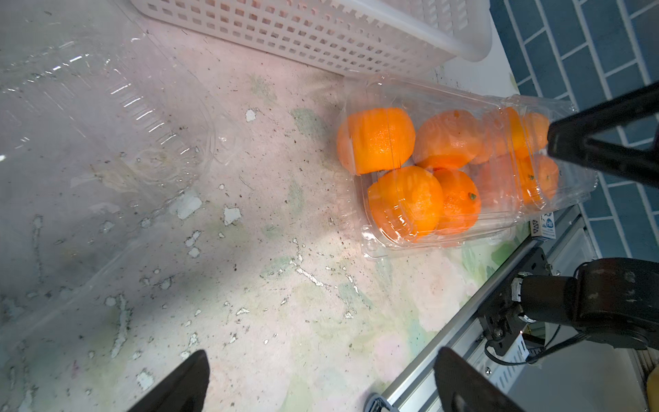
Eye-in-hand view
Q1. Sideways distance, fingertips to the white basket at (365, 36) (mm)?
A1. 39mm to the right.

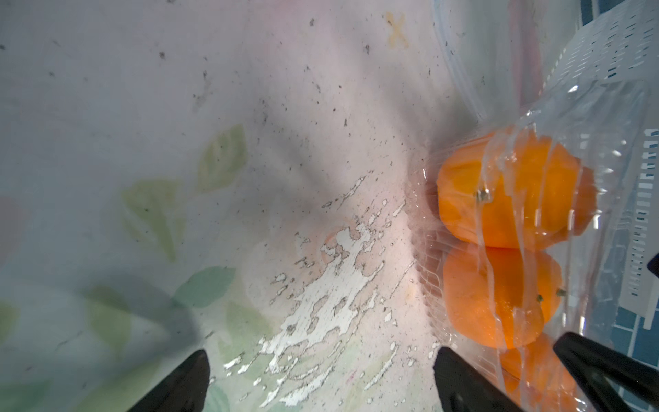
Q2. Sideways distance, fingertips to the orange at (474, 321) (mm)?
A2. 109mm to the right.

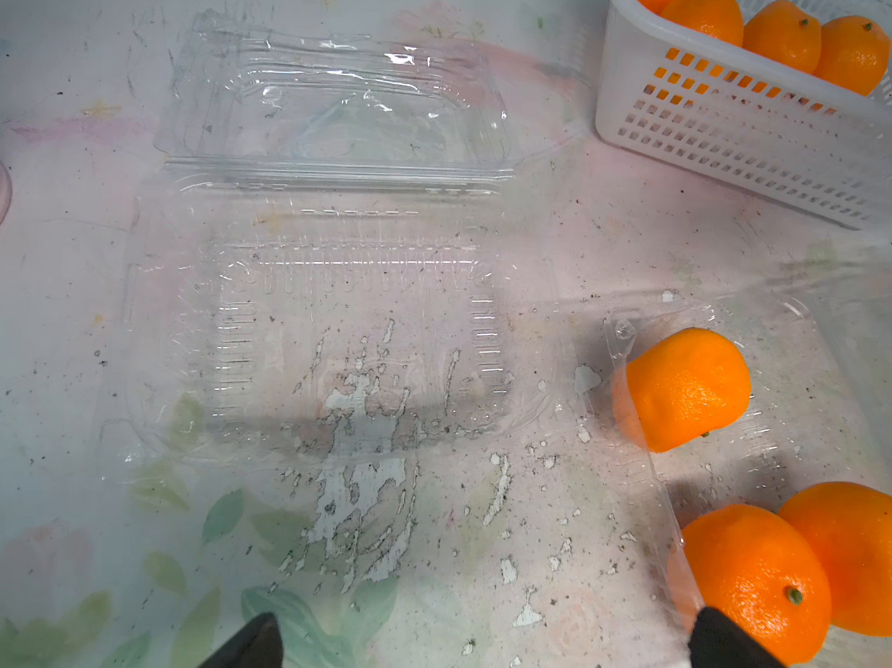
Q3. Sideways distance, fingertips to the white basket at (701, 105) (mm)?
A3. 157mm to the right.

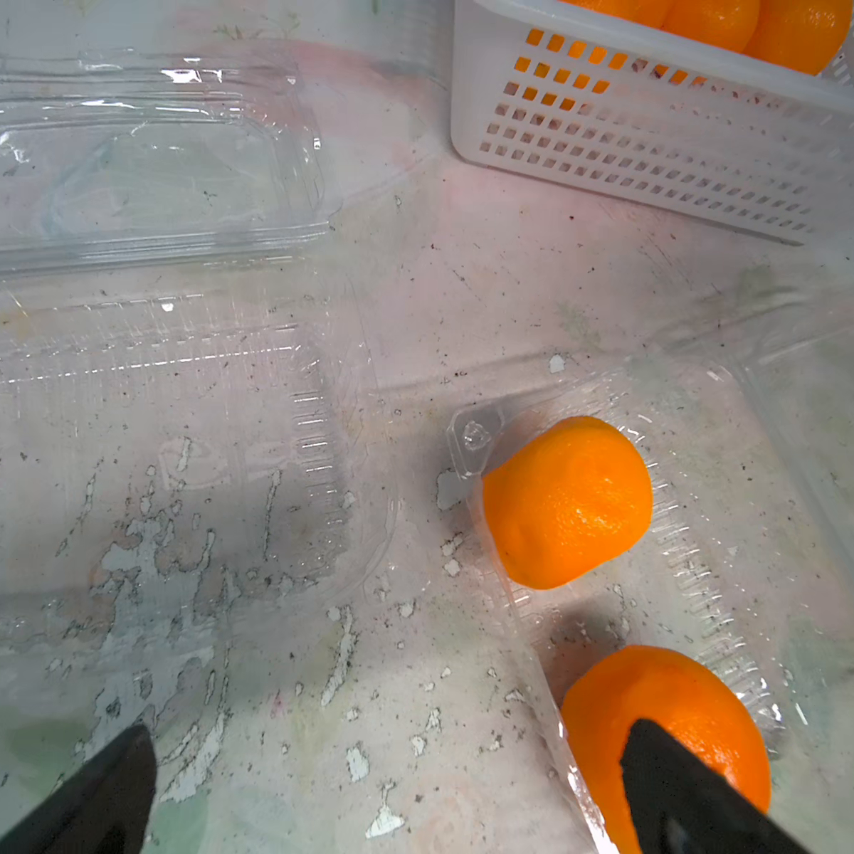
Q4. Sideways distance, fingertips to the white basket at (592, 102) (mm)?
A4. 110mm to the right.

